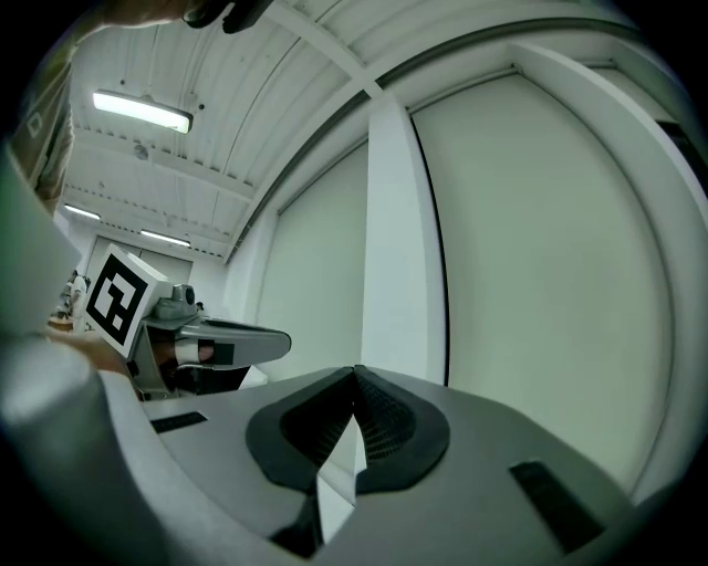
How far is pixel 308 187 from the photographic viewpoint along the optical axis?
4.769 ft

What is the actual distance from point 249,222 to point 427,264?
287.1 centimetres

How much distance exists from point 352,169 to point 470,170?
30.69 inches

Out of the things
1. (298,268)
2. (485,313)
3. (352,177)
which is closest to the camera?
(485,313)

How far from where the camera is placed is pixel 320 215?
1.150m

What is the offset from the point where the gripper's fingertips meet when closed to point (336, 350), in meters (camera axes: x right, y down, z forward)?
(-0.083, 0.262, 0.644)

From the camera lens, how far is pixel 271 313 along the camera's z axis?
135.6 centimetres

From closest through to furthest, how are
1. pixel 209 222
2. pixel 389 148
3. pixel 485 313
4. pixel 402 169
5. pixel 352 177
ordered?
pixel 485 313, pixel 402 169, pixel 389 148, pixel 352 177, pixel 209 222

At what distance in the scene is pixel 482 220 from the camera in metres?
0.452

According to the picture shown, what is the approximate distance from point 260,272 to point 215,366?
1.824 meters

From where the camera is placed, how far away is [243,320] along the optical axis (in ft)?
4.923

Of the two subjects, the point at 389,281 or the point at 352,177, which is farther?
the point at 352,177

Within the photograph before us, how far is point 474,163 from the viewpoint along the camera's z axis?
19.12 inches

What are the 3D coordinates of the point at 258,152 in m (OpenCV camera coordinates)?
(-1.020, -1.379, 1.329)

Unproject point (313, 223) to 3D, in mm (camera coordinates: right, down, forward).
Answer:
(-315, -447, 1181)

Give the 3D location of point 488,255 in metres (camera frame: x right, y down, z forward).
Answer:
(0.403, -0.085, 0.429)

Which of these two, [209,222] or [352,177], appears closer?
[352,177]

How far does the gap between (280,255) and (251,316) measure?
0.711 m

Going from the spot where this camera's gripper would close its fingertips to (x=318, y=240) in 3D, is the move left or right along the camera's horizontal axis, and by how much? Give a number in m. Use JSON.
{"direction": "left", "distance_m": 0.247}

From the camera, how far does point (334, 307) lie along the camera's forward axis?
82.2 centimetres

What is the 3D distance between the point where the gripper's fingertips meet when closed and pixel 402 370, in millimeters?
348

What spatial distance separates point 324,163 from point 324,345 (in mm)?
1429

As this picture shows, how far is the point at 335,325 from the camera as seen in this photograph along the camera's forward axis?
0.791 m

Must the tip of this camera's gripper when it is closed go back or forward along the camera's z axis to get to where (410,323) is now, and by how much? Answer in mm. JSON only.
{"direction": "forward", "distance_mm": 296}

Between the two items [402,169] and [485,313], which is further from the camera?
[402,169]

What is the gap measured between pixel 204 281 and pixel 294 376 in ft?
15.348

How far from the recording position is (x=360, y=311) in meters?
0.708
